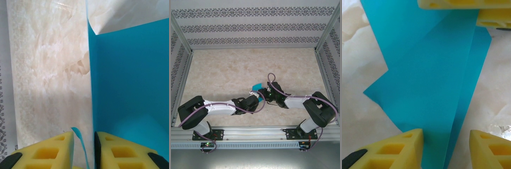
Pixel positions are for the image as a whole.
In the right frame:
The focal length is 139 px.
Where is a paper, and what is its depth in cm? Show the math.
Location: (430, 81)
Edge pixels: (371, 84), (476, 84)
Span in pixels = 476 - 371 = 105 px
Physical span ≈ 9.0 cm
Distance from the camera = focal length × physical span / span in pixels = 139 × 9.0 / 105 = 11.9 cm
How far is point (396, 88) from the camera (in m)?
0.118
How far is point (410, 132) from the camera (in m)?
0.084
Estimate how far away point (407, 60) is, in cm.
12.1
